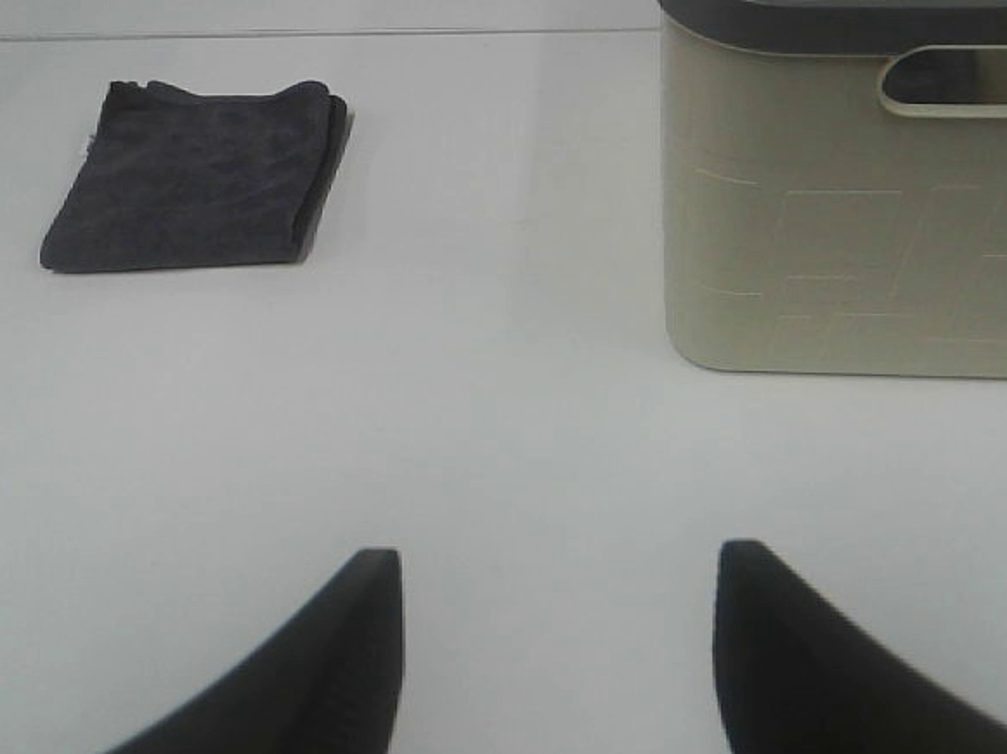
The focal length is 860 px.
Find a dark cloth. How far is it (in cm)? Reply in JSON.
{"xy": [193, 179], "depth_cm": 55.6}
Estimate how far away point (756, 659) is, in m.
0.101
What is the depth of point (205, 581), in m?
0.394
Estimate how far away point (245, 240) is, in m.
0.520
